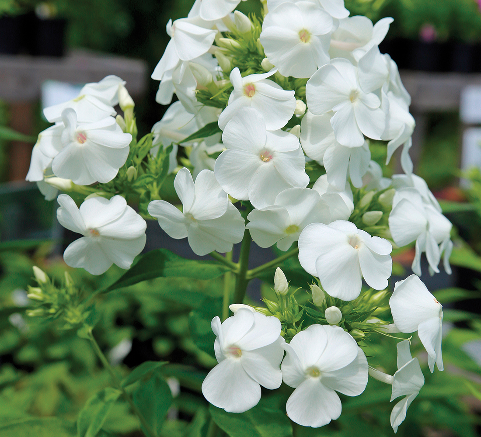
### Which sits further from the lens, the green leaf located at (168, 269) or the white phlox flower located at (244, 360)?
The green leaf.

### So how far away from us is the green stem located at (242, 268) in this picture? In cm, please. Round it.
29 cm.

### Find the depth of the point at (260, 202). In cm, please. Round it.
25 cm.

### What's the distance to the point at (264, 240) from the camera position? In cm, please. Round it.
26 cm.

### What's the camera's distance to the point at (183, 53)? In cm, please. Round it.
27 cm.

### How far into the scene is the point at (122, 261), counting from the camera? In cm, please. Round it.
26 cm.

